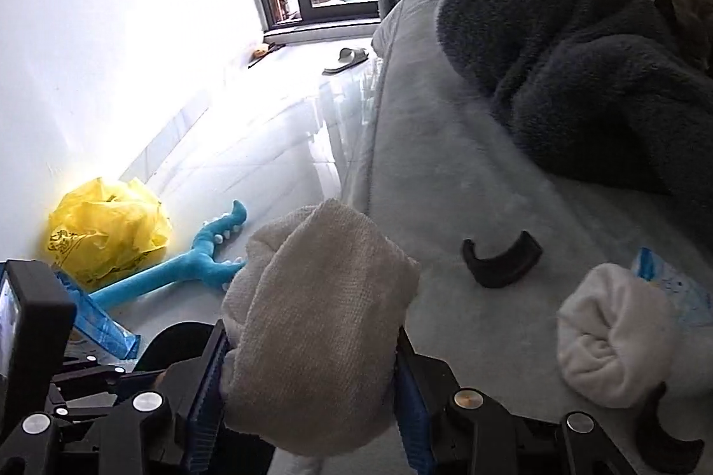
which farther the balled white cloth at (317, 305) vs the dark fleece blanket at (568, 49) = dark fleece blanket
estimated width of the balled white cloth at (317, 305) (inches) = 1.9
